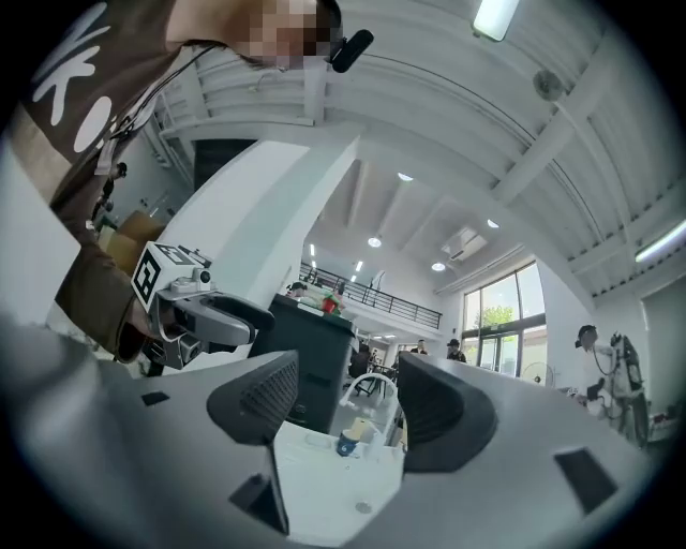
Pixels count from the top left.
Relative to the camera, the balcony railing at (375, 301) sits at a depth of 6.9 m.
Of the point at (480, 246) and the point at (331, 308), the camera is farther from the point at (480, 246).
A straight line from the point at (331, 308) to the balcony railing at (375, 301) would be 6.4 m long.
